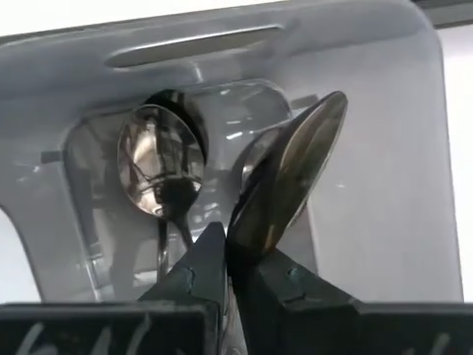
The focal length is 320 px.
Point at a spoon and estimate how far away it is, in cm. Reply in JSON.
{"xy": [160, 148], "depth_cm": 13.9}
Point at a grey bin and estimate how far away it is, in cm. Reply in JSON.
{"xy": [341, 39], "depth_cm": 16.7}
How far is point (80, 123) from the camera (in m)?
0.149
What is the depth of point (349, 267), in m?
0.187
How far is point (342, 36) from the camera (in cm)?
16.5
